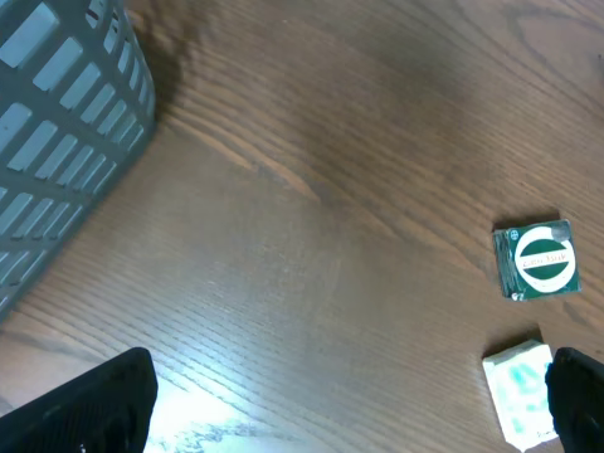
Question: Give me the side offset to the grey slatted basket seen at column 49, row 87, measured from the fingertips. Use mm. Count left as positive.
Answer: 127

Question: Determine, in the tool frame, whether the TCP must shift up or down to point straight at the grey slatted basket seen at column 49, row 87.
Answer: up

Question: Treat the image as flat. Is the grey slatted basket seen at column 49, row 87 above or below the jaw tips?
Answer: above

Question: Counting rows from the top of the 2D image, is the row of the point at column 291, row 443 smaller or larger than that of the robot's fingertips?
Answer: larger

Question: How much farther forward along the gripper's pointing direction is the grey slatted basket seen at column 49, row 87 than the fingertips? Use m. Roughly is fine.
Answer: 0.11

